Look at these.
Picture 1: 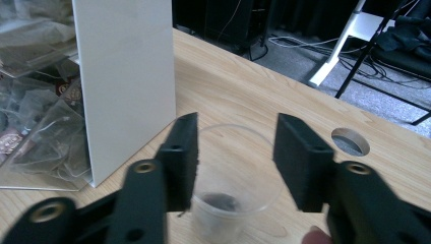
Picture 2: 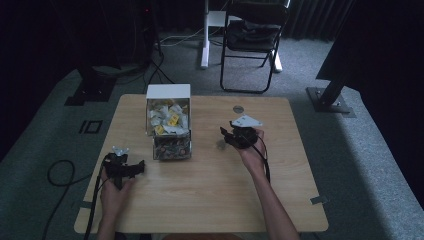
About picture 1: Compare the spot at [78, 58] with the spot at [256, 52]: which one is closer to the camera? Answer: The spot at [78, 58]
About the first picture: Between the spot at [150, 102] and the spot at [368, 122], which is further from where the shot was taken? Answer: The spot at [368, 122]
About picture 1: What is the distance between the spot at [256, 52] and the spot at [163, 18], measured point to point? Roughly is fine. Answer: ~158 centimetres
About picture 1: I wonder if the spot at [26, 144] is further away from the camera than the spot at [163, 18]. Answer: No
